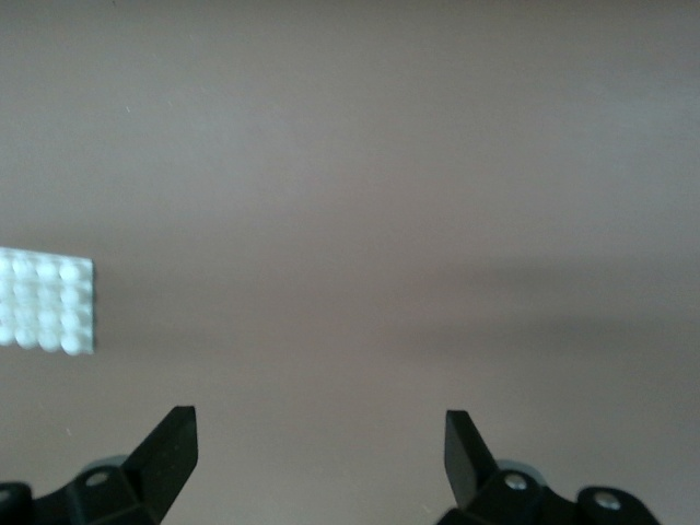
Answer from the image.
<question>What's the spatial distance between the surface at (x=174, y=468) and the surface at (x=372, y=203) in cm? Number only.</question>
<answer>41.1</answer>
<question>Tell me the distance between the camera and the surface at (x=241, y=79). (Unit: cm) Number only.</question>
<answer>50.1</answer>
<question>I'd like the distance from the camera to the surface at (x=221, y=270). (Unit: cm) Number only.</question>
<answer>54.5</answer>
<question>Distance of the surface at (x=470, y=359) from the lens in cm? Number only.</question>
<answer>53.7</answer>
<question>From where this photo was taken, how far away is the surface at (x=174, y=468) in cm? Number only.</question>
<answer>13.5</answer>
